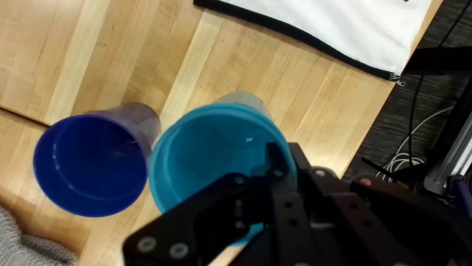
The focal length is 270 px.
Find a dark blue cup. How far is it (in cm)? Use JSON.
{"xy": [92, 152], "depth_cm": 28.9}
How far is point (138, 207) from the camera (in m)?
0.385
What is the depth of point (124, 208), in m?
0.234
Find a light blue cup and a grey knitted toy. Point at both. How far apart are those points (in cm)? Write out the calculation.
Light blue cup: at (200, 148), depth: about 20.2 cm
Grey knitted toy: at (27, 250), depth: about 35.2 cm
Offset across the image: about 28.4 cm
Depth offset = 35.2 - 20.2 = 15.0 cm
Straight-line distance = sqrt(offset across the image^2 + depth offset^2) = sqrt(28.4^2 + 15.0^2) = 32.1 cm
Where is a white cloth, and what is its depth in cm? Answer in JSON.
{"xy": [367, 28], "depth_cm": 36.2}
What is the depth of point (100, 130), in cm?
30.9
